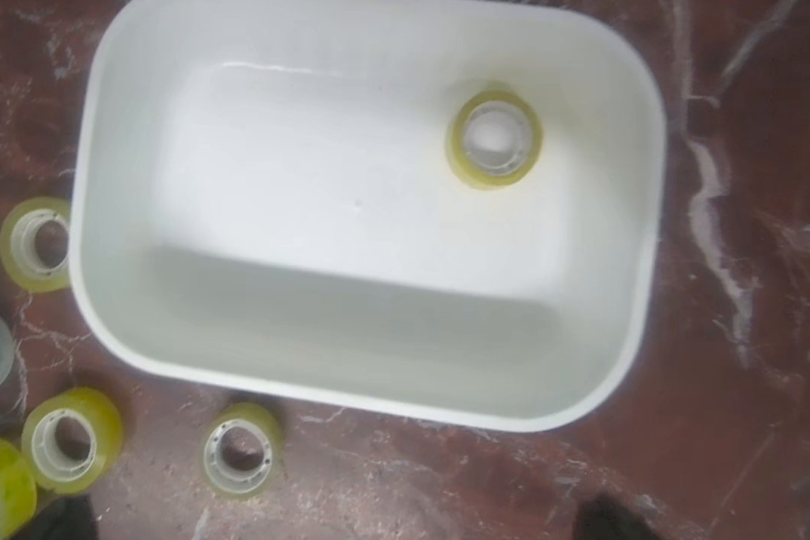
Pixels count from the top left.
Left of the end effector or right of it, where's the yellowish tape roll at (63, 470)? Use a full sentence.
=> Aligning the TCP with the yellowish tape roll at (63, 470) requires a shift to the left.
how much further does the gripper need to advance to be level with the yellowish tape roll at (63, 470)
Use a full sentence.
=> The approach depth from the fingertips to the yellowish tape roll at (63, 470) is about 0.129 meters.
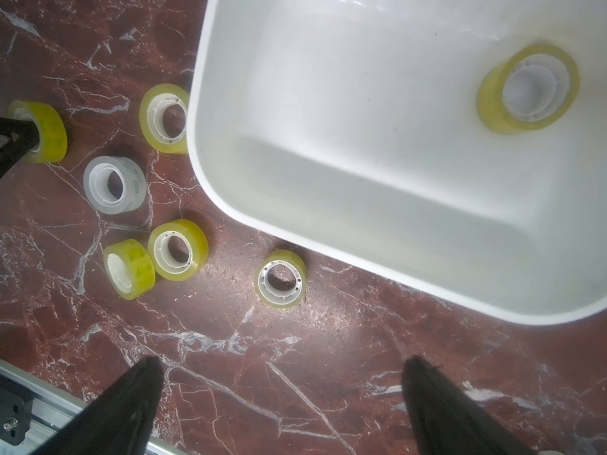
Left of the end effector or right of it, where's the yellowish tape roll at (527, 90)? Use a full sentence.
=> Aligning the TCP with the yellowish tape roll at (527, 90) requires a shift to the right.
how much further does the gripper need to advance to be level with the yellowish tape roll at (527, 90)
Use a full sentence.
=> The approach depth from the fingertips to the yellowish tape roll at (527, 90) is about 0.124 meters.
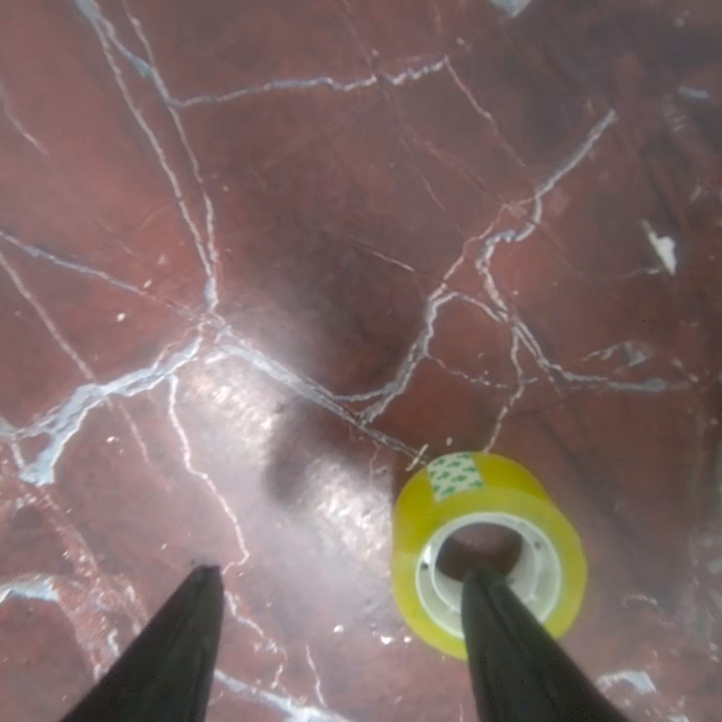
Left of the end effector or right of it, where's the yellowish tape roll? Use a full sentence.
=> Aligning the TCP with the yellowish tape roll requires a shift to the right.
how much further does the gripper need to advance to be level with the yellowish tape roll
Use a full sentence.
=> The approach depth from the fingertips to the yellowish tape roll is about 0.014 meters.
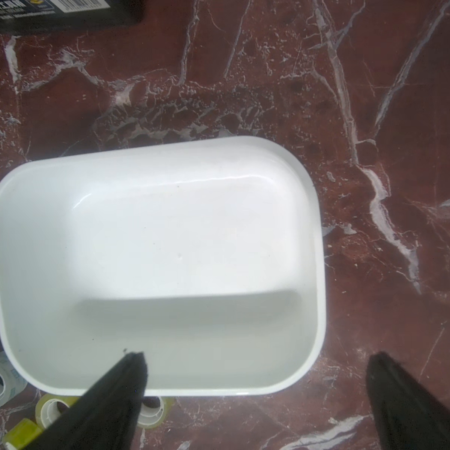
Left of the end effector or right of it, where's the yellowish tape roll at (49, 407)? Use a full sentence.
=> Aligning the TCP with the yellowish tape roll at (49, 407) requires a shift to the left.
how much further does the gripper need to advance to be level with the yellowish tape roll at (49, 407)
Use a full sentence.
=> The approach depth from the fingertips to the yellowish tape roll at (49, 407) is about 0.086 meters.
